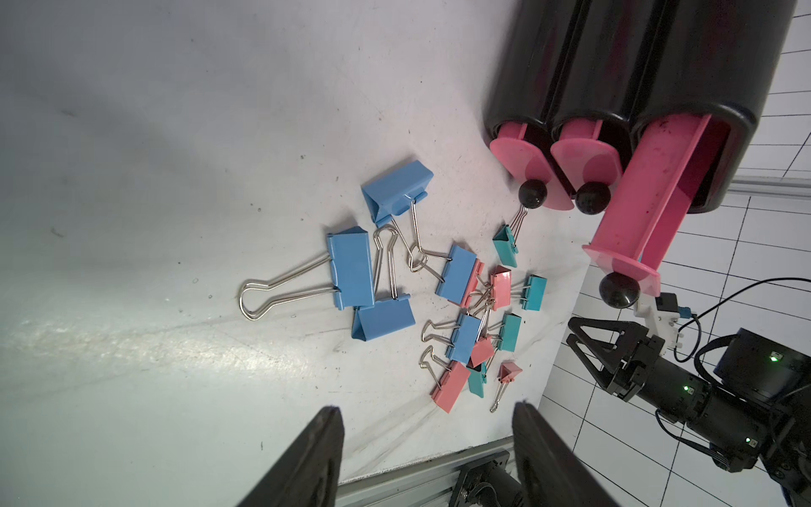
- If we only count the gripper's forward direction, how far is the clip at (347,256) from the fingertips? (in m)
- 0.105 m
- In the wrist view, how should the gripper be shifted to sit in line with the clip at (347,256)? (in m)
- 0.046 m left; 0.002 m up
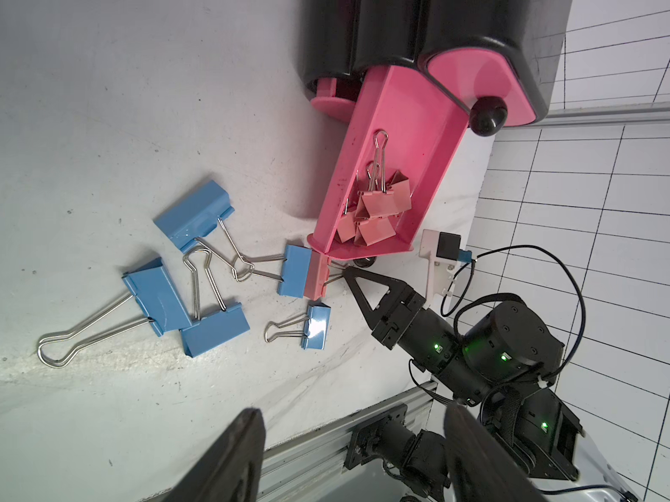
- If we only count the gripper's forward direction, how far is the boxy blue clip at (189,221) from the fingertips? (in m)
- 0.137 m
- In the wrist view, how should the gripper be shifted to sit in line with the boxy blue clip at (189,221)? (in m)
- 0.114 m left; 0.014 m up
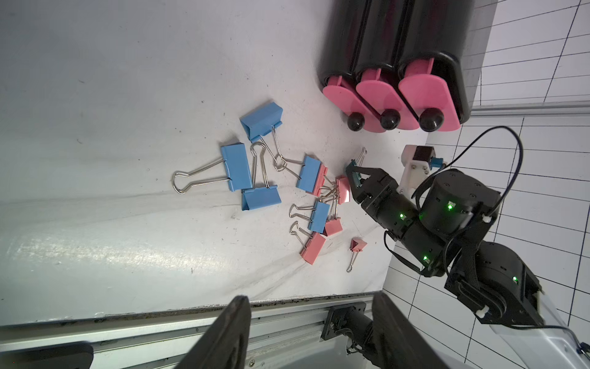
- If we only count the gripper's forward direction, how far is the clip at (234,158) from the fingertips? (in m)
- 0.163 m
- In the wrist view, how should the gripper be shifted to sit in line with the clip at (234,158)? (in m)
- 0.079 m left; 0.006 m up
